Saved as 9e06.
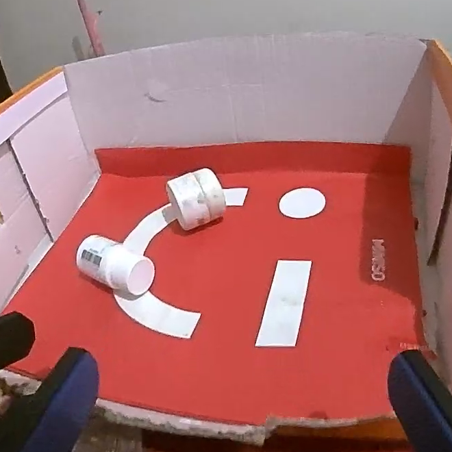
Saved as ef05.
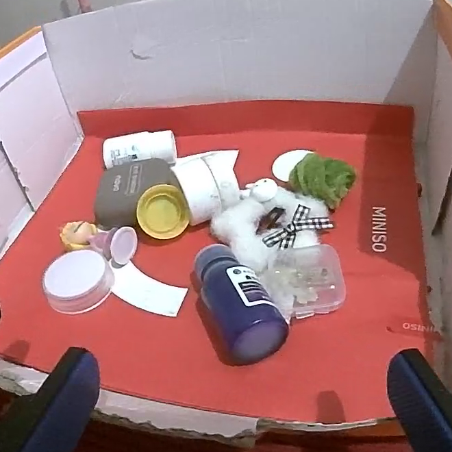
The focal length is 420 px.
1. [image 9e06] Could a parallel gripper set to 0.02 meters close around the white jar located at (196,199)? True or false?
false
